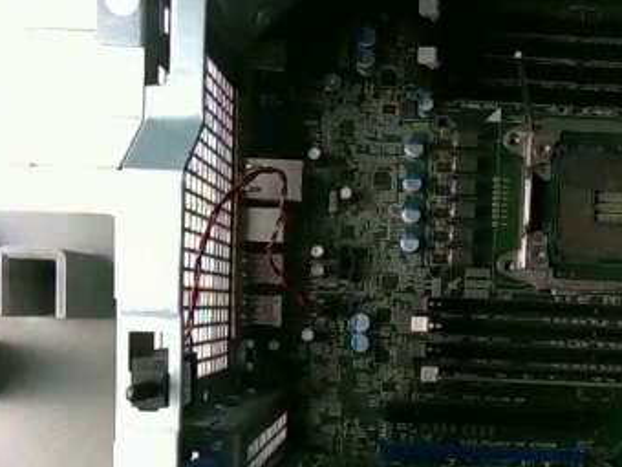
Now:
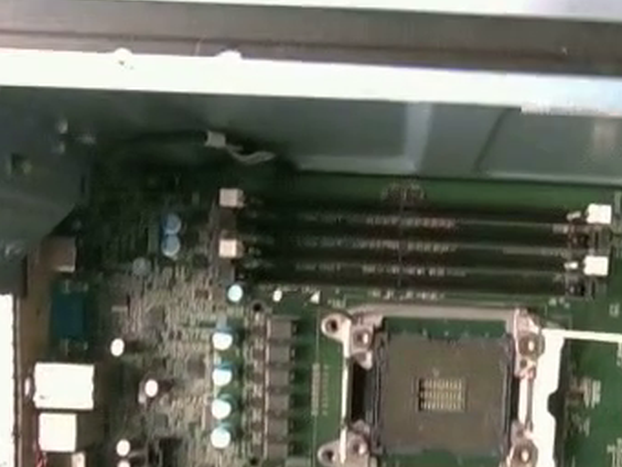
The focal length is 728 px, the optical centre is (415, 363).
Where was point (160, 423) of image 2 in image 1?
[346, 234]
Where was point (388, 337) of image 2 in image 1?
[567, 150]
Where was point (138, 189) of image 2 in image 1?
[330, 8]
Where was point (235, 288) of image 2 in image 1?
[426, 99]
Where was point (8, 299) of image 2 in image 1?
[230, 88]
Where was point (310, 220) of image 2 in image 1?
[493, 39]
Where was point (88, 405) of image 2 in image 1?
[298, 198]
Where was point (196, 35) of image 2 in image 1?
out of view
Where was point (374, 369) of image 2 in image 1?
[552, 181]
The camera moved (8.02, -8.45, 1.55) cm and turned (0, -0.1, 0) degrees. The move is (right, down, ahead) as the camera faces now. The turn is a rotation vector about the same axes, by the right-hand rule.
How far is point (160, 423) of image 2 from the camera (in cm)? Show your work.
Match in image 1: (346, 234)
Lens distortion: small
With the camera's turn undone = (346, 234) rotated by (0, 0.1, 0) degrees = (347, 234)
Parallax in y = 234 - 423 = -189 px
Pixels from centre = 234 - 363 = -129 px
Depth = (focal length * move down - pixels from centre * move ahead) / parallax = (728 * (-8.45) - (-129) * 1.55) / (-189) = (-6151.6 - (-199.95)) / (-189) = -5951.65 / (-189) = 31.5 cm
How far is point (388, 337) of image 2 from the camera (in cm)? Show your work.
Match in image 1: (567, 150)
Lens distortion: small
With the camera's turn undone = (567, 150) rotated by (0, 0.1, 0) degrees = (568, 150)
Parallax in y = 150 - 337 = -187 px
Pixels from centre = 150 - 363 = -213 px
Depth = (focal length * move down - pixels from centre * move ahead) / parallax = (728 * (-8.45) - (-213) * 1.55) / (-187) = (-6151.6 - (-330.15)) / (-187) = -5821.45 / (-187) = 31.1 cm
